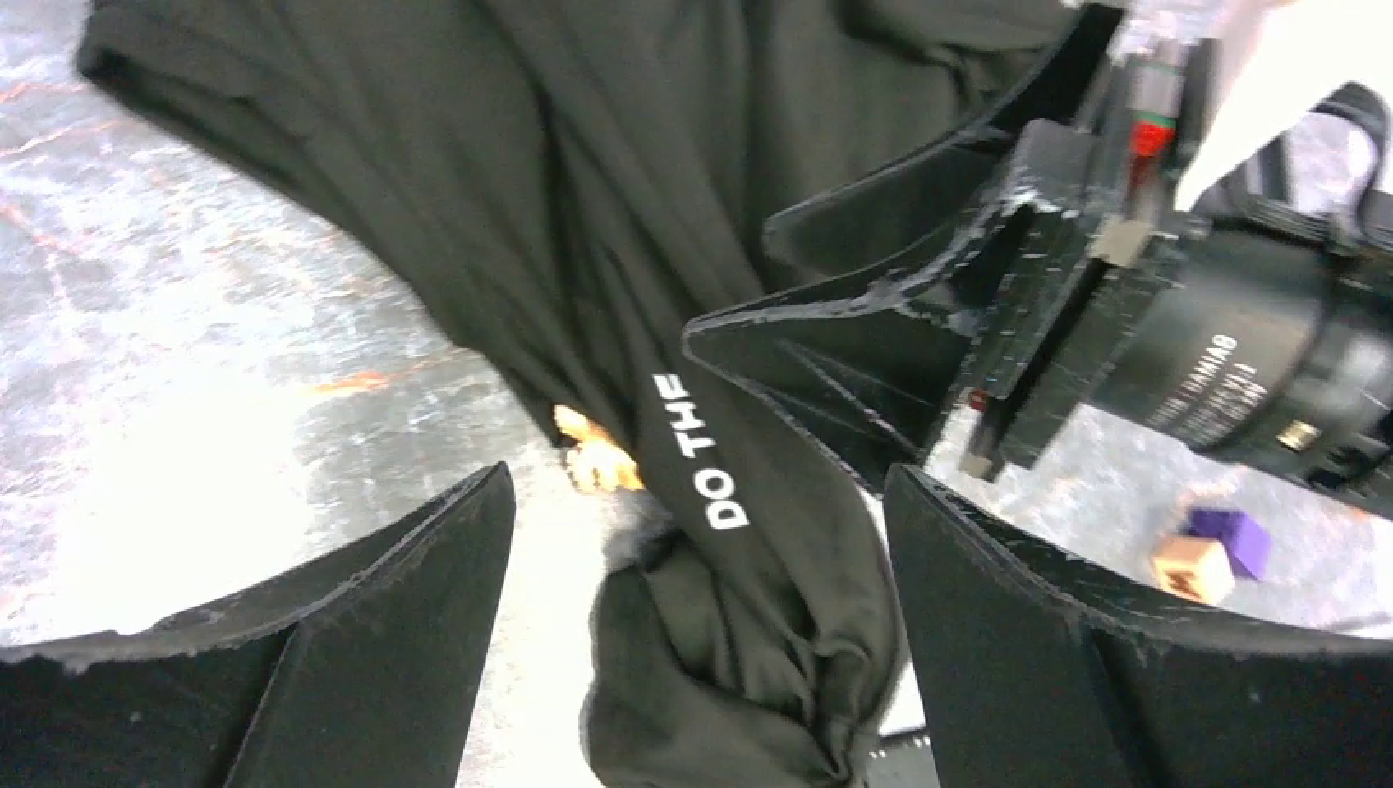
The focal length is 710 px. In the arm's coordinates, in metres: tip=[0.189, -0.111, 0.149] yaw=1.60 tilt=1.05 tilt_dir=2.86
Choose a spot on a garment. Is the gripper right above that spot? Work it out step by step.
Garment: at (554, 148)
Where the gripper would land: (531, 473)
Error right in the picture ≈ 0.003 m
Error up in the picture ≈ 0.125 m
Picture right, in the arm's axes = (cos(yaw), sin(yaw)) = (cos(1.60), sin(1.60)) = (-0.029, 1.000)
Picture up, in the arm's axes = (-sin(yaw), cos(yaw)) = (-1.000, -0.029)
Move = error right · picture right + error up · picture up = 0.003 · (-0.029, 1.000) + 0.125 · (-1.000, -0.029) = (-0.125, -0.001) m
Target = tip + move = (0.189, -0.111) + (-0.125, -0.001) = (0.064, -0.112) m
Distance to move = √((-0.125)² + (-0.001)²) = 0.125 m
Lined up (within 0.02 m)? 0.125 ≥ 0.02, so no
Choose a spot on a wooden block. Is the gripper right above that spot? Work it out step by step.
Wooden block: at (1191, 567)
Where the gripper would land: (531, 473)
Error right in the picture ≈ 0.409 m
Error up in the picture ≈ -0.067 m
Picture right, in the arm's axes = (cos(yaw), sin(yaw)) = (cos(1.60), sin(1.60)) = (-0.029, 1.000)
Picture up, in the arm's axes = (-sin(yaw), cos(yaw)) = (-1.000, -0.029)
Move = error right · picture right + error up · picture up = 0.409 · (-0.029, 1.000) + (-0.067) · (-1.000, -0.029) = (0.055, 0.411) m
Target = tip + move = (0.189, -0.111) + (0.055, 0.411) = (0.244, 0.300) m
Distance to move = √(0.055² + 0.411²) = 0.415 m
Lined up (within 0.02 m)? 0.415 ≥ 0.02, so no
